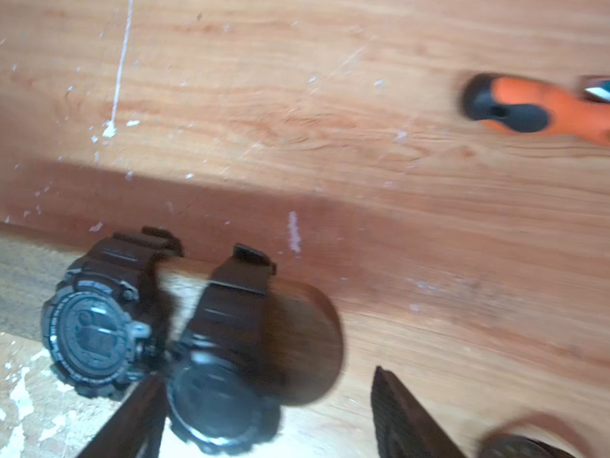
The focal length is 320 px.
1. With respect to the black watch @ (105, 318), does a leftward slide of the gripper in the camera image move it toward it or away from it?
toward it
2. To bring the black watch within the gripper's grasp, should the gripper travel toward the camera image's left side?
yes
